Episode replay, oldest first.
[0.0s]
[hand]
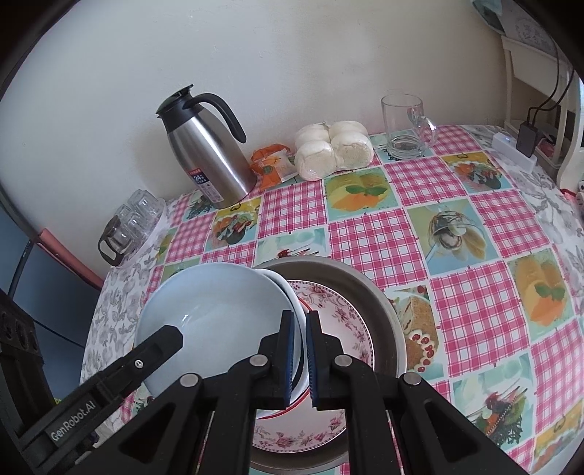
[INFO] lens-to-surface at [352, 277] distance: 8.7 inches
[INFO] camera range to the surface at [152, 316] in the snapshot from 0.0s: 5.1 inches
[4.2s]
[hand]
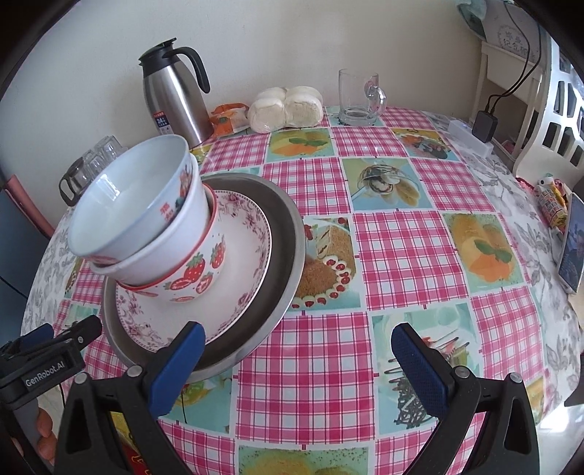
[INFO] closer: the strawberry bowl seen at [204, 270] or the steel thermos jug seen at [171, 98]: the strawberry bowl
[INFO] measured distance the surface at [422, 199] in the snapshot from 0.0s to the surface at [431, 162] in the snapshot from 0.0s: 4.5 inches
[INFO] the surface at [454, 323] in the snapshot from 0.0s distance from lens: 8.0 inches
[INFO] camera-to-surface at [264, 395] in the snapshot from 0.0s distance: 2.5 inches
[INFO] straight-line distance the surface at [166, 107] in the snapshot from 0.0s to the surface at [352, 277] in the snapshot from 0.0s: 16.8 inches
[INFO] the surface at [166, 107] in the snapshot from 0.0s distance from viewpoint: 11.6 inches
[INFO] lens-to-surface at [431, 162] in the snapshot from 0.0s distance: 13.6 inches
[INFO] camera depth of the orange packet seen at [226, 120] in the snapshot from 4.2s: 15.7 inches
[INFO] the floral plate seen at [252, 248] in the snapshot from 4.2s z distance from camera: 8.4 inches
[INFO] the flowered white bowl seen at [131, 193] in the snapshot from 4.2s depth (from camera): 5.7 inches
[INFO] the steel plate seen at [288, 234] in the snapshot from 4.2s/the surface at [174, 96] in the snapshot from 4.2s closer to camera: the steel plate seen at [288, 234] in the snapshot from 4.2s
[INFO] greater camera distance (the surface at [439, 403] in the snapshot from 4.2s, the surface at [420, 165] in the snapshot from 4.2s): the surface at [420, 165] in the snapshot from 4.2s
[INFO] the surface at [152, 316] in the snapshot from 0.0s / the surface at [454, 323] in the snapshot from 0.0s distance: 11.6 inches
